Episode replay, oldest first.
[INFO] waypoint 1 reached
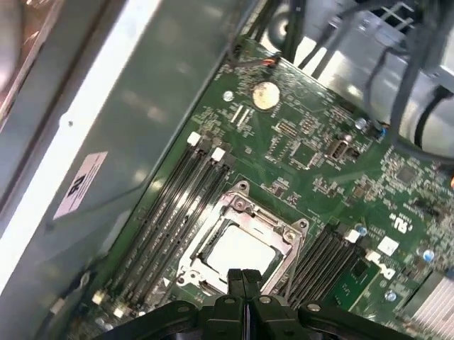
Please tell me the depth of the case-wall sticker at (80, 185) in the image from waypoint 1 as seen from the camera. Its depth is about 11.2 cm.
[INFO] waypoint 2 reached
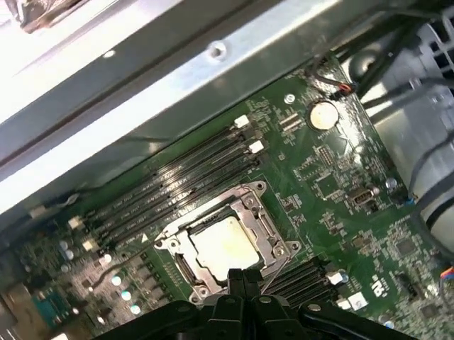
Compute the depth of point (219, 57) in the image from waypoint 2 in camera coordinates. Looks like 6.6 cm.
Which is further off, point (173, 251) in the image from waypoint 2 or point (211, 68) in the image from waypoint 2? The farther one is point (173, 251) in the image from waypoint 2.
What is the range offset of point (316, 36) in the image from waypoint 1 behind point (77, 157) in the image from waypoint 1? 14.7 cm more distance.
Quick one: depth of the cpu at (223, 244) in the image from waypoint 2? The depth is 22.0 cm.
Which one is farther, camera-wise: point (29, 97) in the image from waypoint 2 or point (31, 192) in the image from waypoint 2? The farther one is point (29, 97) in the image from waypoint 2.
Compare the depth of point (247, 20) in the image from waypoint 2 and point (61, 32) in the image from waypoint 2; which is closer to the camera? The nearer one is point (247, 20) in the image from waypoint 2.
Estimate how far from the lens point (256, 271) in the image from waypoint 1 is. It's roughly 14.4 cm from the lens.
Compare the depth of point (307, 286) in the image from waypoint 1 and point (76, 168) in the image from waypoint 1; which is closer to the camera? I'd say point (76, 168) in the image from waypoint 1.
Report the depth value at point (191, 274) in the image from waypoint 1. 22.7 cm.
